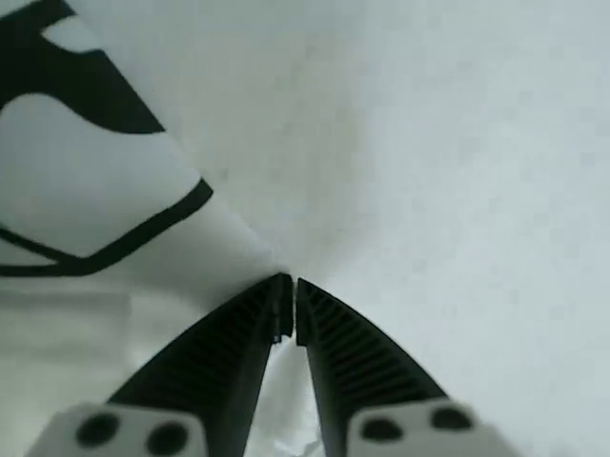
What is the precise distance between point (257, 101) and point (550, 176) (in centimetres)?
8.8

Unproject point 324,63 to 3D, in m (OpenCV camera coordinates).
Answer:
(0.003, -0.043, 0.111)

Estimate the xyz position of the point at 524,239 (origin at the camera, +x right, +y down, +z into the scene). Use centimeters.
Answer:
(6.5, 0.3, 13.3)

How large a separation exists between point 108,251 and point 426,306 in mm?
94

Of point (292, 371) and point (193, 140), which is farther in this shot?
point (292, 371)

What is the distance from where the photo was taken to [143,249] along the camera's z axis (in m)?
0.117

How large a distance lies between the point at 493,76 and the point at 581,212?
5.2cm

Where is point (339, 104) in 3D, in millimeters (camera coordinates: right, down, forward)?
(7, -33, 114)

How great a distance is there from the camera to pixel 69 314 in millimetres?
118

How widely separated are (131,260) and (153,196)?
0.75 inches

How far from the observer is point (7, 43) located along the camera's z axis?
0.100m

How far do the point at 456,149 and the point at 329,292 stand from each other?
55 mm

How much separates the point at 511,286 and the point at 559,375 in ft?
0.136

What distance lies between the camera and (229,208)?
117 mm

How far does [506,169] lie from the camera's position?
126 mm

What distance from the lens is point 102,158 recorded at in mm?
110

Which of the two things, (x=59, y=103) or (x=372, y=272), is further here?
(x=372, y=272)

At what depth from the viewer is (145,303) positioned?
0.397 ft

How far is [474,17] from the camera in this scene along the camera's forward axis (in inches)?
4.46

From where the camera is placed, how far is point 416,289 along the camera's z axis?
13.2cm

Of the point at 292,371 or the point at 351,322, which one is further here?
the point at 292,371
